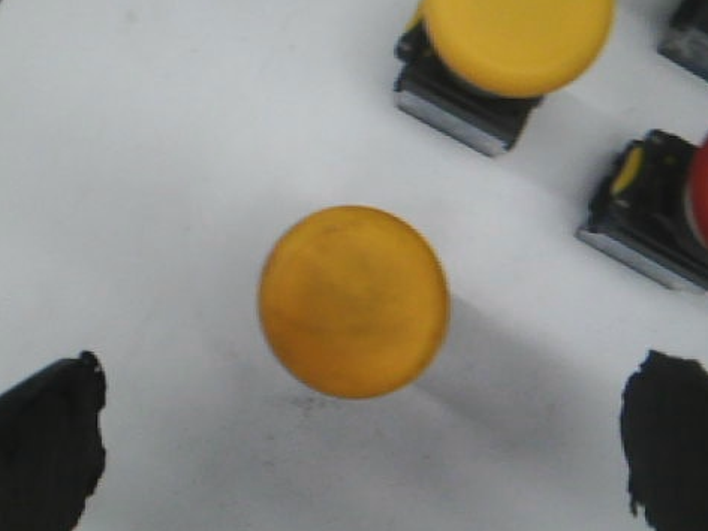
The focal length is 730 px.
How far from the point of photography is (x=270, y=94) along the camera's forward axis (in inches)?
8.59

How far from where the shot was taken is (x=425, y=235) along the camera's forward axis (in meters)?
0.217

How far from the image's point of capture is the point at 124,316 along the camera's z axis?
21.7cm

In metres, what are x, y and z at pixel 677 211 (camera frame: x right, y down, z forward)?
(0.075, -0.012, 0.168)

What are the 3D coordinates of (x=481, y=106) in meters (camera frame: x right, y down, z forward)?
(0.032, -0.040, 0.182)

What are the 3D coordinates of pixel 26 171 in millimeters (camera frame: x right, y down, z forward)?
(-96, -28, 218)

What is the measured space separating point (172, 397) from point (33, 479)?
134 millimetres

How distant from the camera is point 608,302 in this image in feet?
0.710

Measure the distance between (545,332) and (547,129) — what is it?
61mm

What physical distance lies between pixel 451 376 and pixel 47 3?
0.162 metres

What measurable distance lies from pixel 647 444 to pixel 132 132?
0.170 meters

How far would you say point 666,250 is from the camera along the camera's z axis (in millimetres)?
182

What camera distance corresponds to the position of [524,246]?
21.7 cm

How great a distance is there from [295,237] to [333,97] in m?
0.087

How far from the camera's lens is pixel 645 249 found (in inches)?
7.35

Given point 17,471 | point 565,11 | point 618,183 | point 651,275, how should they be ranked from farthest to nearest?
1. point 651,275
2. point 618,183
3. point 565,11
4. point 17,471

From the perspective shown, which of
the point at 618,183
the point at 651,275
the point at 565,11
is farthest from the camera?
the point at 651,275

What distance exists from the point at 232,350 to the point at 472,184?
8.6 cm

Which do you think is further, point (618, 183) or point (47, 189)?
point (47, 189)

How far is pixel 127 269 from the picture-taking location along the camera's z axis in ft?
0.712

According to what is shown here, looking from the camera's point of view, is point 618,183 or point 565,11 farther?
point 618,183

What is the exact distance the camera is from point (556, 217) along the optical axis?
217 millimetres

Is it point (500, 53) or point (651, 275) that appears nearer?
point (500, 53)
